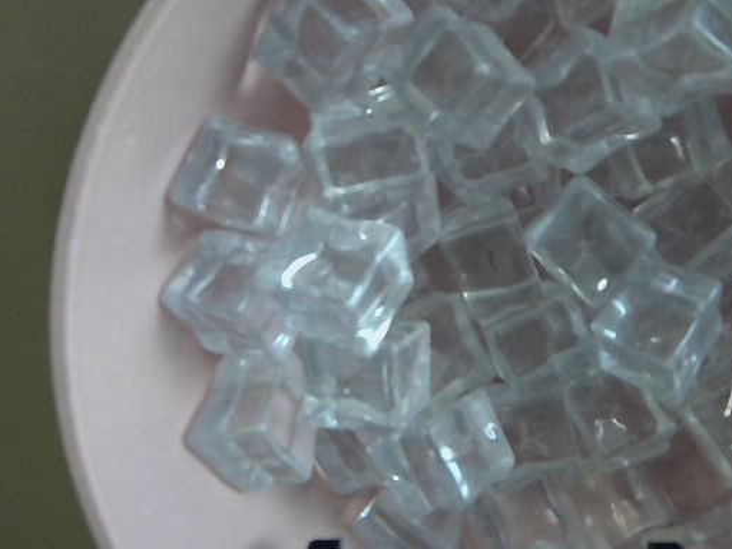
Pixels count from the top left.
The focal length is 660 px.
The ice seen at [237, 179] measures 0.9 inches across.
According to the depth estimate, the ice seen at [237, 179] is 5.5 inches from the camera.
